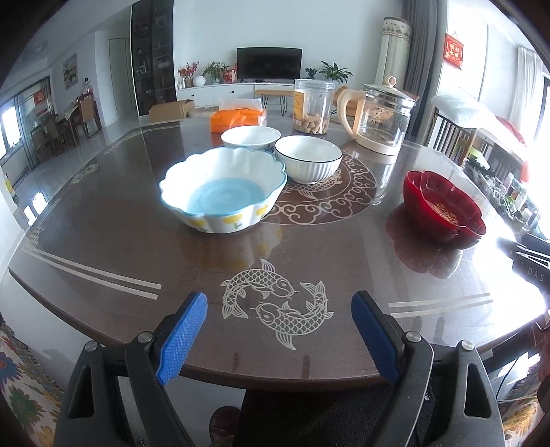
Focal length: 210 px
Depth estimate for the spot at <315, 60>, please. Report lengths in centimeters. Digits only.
202.1
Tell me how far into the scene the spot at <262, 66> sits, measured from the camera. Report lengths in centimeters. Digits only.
212.9
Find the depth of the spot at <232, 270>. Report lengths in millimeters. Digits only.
225
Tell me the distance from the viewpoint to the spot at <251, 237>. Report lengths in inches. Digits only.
10.2
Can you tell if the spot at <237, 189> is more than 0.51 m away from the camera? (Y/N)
N
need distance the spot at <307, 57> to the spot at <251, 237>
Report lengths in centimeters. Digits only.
295.1
